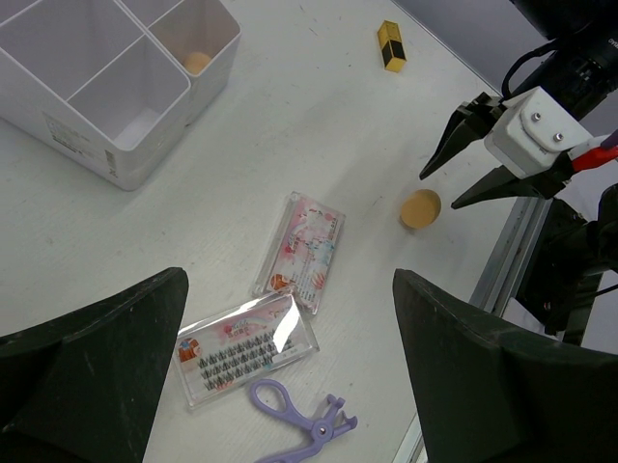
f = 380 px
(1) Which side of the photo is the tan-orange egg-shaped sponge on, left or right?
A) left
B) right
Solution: B
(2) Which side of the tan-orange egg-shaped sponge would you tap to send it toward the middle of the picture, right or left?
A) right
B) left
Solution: A
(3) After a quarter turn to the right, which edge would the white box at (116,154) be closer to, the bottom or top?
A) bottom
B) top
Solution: B
